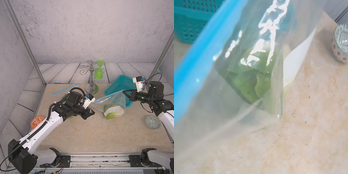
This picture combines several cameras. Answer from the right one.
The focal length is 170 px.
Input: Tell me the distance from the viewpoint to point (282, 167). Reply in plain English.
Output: Around 12.2 inches.
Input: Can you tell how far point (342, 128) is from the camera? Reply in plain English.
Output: 15.2 inches from the camera.
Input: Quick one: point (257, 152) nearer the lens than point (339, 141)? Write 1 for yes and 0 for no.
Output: 1
